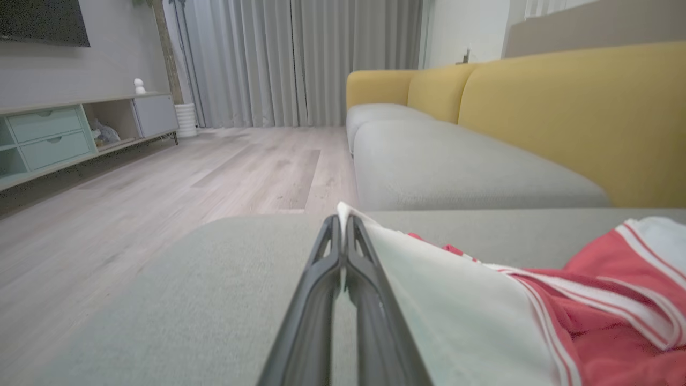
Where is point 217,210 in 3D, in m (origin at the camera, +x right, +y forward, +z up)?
(-0.607, 1.255, -0.029)

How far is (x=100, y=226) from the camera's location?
3.691ft

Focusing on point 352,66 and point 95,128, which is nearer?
point 95,128

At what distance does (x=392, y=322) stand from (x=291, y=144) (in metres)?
2.595

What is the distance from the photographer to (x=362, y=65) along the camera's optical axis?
333.5cm

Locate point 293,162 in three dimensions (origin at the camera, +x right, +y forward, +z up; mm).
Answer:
(-380, 2005, 324)

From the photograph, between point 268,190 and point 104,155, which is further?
point 104,155

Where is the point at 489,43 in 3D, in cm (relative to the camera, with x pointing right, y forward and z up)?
(97.4, 170.3, 107.9)

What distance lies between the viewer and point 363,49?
3.253m

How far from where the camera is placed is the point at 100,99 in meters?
1.682

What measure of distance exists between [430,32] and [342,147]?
1767 millimetres

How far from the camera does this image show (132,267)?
867mm

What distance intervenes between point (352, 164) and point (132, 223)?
1327 mm

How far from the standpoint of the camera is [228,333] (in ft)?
0.703

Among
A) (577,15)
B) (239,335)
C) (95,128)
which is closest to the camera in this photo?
(239,335)

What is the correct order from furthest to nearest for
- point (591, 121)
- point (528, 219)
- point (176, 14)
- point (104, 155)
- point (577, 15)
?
point (176, 14) > point (104, 155) > point (577, 15) > point (591, 121) > point (528, 219)

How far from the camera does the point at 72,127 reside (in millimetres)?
1499

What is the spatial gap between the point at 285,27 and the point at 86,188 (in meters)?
2.751

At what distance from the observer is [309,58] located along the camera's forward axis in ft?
10.762

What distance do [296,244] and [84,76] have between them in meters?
2.664

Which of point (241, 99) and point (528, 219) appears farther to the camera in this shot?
point (241, 99)

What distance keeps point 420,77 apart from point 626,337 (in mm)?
2401

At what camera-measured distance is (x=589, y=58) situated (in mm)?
717
